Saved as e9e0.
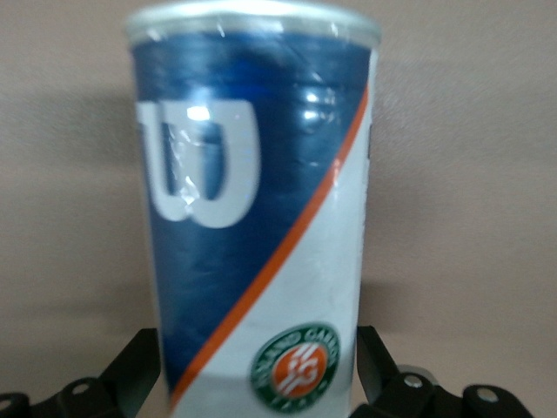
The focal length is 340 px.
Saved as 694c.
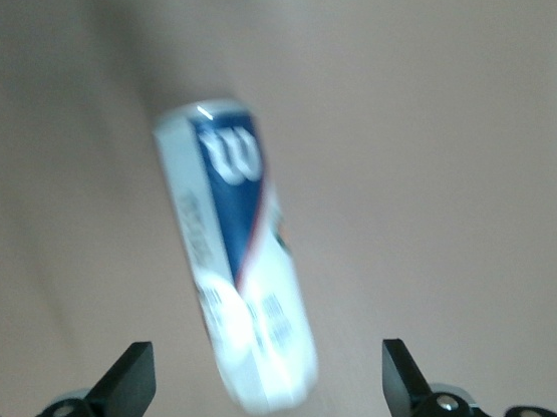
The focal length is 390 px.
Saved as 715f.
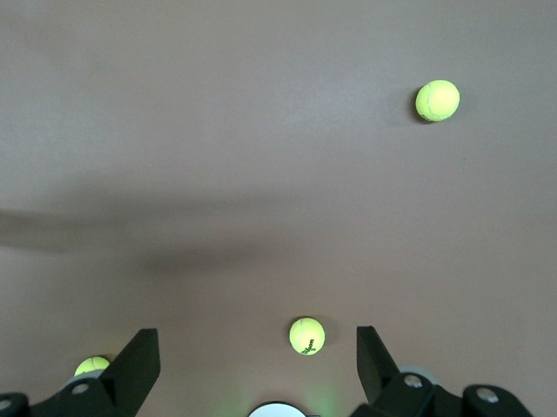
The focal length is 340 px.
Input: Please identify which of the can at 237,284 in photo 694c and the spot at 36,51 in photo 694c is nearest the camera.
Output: The can at 237,284 in photo 694c.
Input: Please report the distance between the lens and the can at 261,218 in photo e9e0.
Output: About 3.5 inches.
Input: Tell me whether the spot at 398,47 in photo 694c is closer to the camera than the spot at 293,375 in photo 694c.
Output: No.
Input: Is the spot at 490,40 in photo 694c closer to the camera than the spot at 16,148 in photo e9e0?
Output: No.
